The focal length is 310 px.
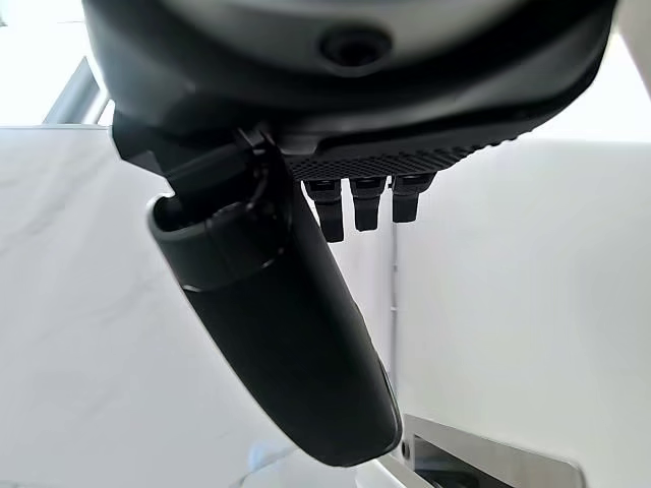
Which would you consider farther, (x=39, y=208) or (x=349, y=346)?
(x=39, y=208)

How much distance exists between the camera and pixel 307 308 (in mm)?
68

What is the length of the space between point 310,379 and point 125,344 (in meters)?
0.691

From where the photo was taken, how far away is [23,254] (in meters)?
0.697

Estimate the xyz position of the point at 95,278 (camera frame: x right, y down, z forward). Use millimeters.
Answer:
(-508, 51, 670)

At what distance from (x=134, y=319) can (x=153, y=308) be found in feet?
0.133

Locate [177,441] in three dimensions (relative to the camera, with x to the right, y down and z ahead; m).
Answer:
(-0.273, 0.342, 0.560)

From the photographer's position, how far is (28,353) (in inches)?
23.89

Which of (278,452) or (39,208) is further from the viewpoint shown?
(39,208)

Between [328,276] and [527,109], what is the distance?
0.160 feet

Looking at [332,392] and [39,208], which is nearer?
[332,392]

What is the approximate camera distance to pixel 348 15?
0.040m

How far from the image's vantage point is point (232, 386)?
1.953 feet

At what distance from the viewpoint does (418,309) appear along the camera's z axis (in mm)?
535

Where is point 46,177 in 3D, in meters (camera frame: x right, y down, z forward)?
(-0.724, -0.200, 0.783)

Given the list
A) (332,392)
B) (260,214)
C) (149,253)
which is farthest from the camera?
(149,253)

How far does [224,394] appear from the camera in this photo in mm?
589

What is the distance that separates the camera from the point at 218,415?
0.577m

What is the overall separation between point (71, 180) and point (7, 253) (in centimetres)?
22.1

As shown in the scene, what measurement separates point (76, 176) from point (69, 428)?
1.940ft

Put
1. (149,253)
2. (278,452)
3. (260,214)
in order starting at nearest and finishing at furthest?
(260,214)
(278,452)
(149,253)

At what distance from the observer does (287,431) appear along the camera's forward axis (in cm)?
8.2

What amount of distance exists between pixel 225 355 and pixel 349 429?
0.041 meters
